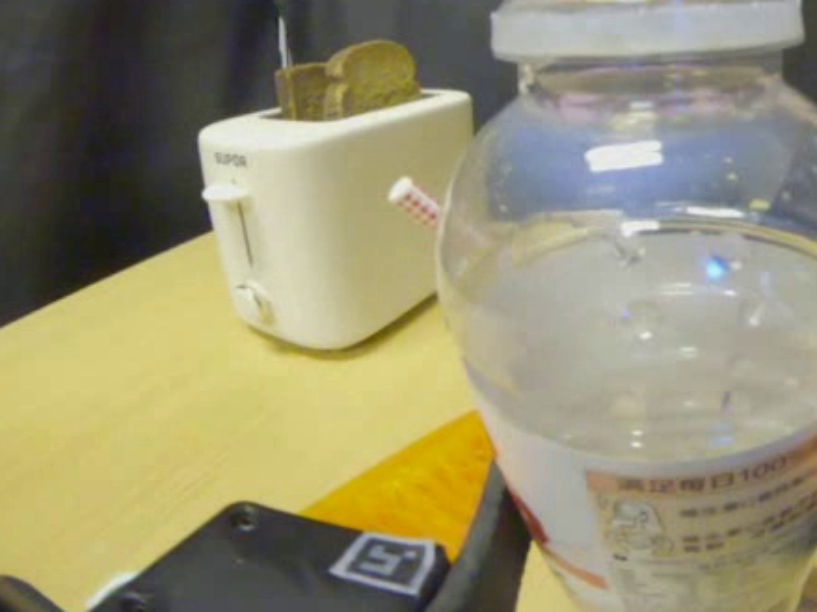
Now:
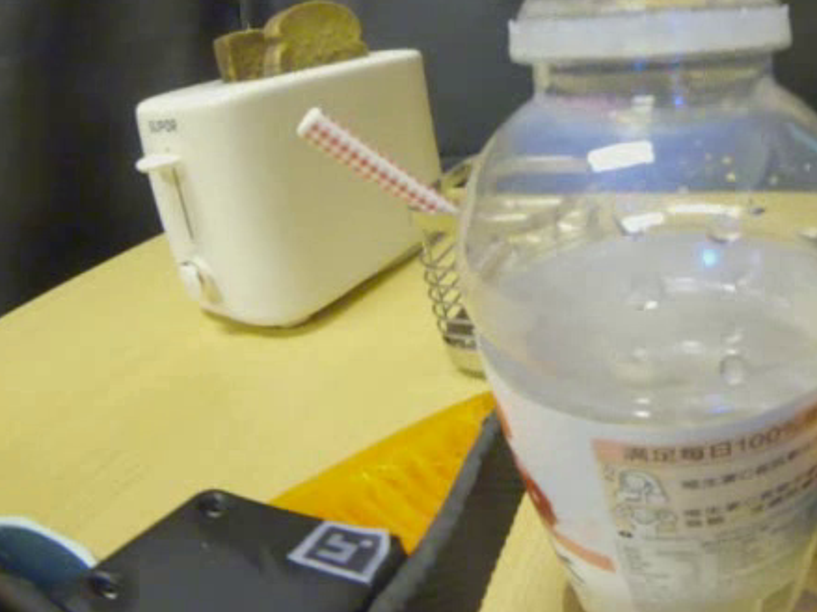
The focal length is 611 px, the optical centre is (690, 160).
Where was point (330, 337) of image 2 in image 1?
[381, 361]
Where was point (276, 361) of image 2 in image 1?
[326, 383]
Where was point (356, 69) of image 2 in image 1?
[416, 113]
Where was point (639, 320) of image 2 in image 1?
moved
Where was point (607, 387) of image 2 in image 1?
moved
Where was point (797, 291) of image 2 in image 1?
moved
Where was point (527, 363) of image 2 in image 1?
moved
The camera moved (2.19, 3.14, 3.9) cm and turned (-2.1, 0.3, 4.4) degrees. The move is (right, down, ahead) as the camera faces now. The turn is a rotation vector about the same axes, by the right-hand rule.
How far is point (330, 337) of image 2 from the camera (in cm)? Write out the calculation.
In image 1: (381, 361)
Lens distortion: too large to triangulate
Depth ≈ 29.9 cm
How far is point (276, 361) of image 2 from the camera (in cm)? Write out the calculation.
In image 1: (326, 383)
Lens distortion: too large to triangulate
Depth ≈ 27.1 cm
